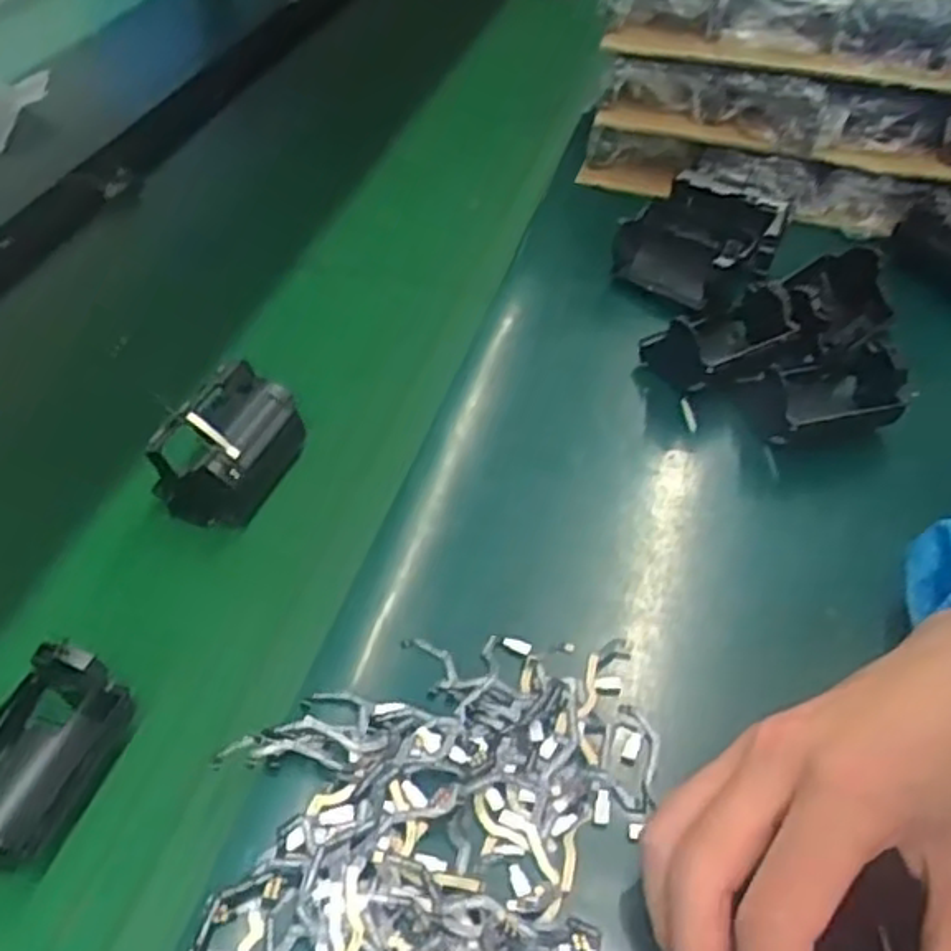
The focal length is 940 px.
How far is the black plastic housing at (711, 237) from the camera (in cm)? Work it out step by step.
Edge pixels: (629, 219), (762, 274)
True size ≈ 8.6 cm
Apparent size = sqrt((762 - 629)^2 + (274 - 219)^2) = 144 px
Depth = focal length * true size / apparent size = 940 * 8.6 / 144 = 56.1 cm
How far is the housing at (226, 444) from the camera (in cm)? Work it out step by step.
Edge pixels: (274, 381), (171, 515)
True size ≈ 8.0 cm
Apparent size = sqrt((274 - 171)^2 + (515 - 381)^2) = 169 px
Depth = focal length * true size / apparent size = 940 * 8.0 / 169 = 44.5 cm
